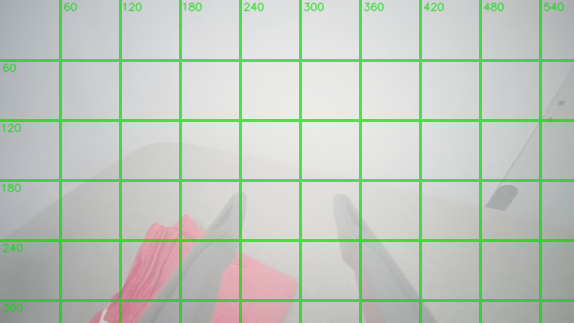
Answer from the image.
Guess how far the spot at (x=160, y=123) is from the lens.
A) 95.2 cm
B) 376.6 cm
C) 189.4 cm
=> A
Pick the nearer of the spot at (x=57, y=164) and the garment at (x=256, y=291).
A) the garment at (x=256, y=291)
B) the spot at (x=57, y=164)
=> A
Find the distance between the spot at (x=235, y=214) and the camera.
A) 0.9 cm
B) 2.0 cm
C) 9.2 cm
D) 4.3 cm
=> C
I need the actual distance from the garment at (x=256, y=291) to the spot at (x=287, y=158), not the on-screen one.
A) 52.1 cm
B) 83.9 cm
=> A
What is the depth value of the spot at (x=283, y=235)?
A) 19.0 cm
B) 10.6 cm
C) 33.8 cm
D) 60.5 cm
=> C
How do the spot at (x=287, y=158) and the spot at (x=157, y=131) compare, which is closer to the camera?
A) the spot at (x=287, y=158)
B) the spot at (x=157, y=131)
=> A
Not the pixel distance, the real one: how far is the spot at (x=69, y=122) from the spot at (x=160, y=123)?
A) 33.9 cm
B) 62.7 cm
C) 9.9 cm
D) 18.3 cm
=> A
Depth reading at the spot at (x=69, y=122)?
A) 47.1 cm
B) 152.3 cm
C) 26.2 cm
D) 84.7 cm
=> D
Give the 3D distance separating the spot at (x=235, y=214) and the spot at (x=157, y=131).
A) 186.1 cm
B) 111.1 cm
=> B
